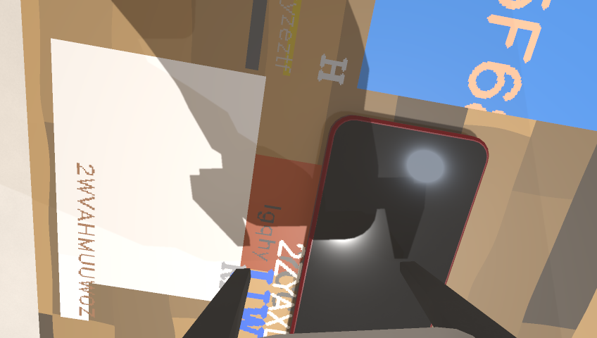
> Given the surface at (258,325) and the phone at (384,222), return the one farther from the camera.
The surface at (258,325)
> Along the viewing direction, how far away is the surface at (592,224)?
148 millimetres
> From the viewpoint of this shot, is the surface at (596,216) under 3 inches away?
No
